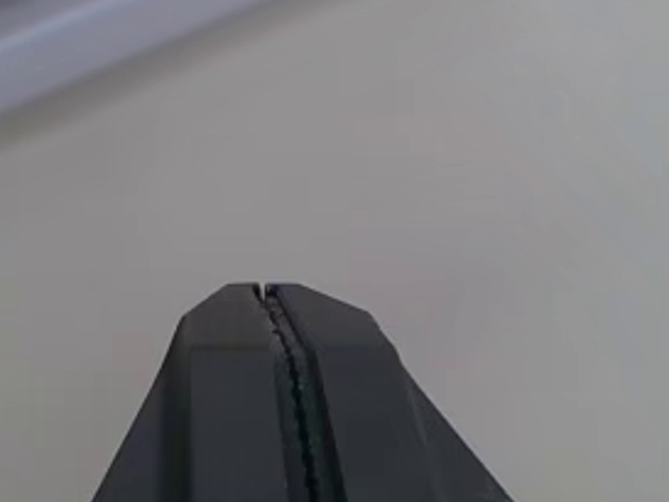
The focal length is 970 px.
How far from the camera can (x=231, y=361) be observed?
76 millimetres

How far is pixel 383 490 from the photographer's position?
0.07 m

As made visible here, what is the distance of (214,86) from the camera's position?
0.20 metres

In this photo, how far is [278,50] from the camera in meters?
0.21

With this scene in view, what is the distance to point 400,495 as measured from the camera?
0.07 meters

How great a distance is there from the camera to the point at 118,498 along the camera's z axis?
0.07 meters

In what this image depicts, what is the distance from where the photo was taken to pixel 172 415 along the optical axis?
0.07 m

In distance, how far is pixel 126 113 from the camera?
0.636 ft

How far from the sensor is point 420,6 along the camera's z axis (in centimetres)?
22.3
